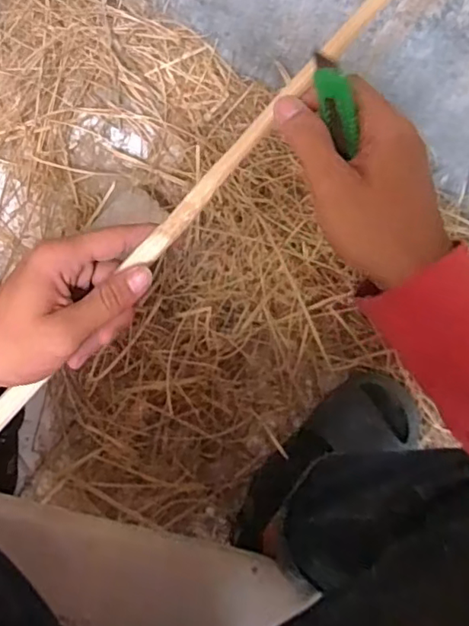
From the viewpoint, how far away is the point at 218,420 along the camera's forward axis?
87.0 centimetres

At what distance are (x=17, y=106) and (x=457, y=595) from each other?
88.6 cm

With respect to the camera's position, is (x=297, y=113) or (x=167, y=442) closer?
(x=297, y=113)

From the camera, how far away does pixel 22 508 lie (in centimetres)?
60.3

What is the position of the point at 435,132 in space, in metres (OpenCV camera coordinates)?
(0.293, -0.275, 0.824)

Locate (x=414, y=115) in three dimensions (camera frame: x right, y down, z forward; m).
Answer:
(0.261, -0.295, 0.804)

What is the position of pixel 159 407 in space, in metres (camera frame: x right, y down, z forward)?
(-0.115, 0.126, 0.829)

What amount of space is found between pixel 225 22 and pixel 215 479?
71.3 centimetres

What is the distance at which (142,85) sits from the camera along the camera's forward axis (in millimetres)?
931

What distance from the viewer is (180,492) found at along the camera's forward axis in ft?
2.778

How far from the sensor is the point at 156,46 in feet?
3.006

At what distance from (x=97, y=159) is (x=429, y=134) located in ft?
1.771

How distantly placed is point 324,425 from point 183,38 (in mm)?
685

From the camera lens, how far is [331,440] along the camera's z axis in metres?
0.884

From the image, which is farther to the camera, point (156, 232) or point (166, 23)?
point (166, 23)

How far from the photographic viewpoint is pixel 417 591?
17.49 inches

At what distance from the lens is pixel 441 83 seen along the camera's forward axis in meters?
0.738

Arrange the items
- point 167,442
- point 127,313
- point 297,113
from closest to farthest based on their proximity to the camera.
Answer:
point 297,113 < point 127,313 < point 167,442

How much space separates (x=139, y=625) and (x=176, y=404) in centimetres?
29.1

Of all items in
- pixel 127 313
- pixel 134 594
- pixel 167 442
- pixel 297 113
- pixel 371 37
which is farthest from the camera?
pixel 167 442

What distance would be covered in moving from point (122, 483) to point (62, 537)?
0.767 ft

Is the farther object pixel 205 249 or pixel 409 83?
pixel 205 249

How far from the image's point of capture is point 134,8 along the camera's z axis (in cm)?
88.5
